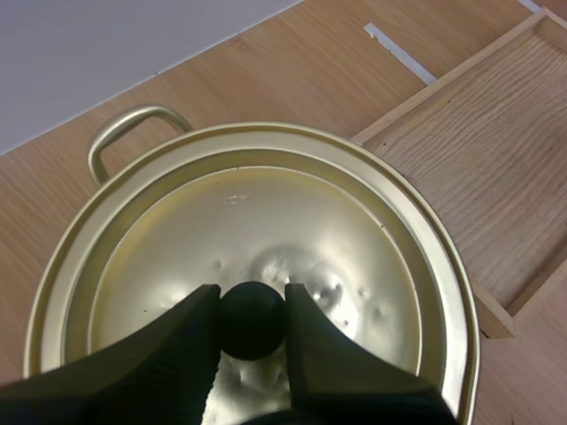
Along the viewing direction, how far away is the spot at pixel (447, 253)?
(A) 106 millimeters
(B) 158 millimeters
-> (B) 158 millimeters
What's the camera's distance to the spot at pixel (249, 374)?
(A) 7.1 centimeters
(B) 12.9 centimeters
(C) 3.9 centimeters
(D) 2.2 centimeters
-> (B) 12.9 centimeters
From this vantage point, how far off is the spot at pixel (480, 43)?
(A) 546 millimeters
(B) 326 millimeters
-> (B) 326 millimeters
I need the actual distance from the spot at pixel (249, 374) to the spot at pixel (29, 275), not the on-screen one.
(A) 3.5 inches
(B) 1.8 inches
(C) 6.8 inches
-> (C) 6.8 inches
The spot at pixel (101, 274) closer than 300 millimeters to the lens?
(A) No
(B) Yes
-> (B) Yes
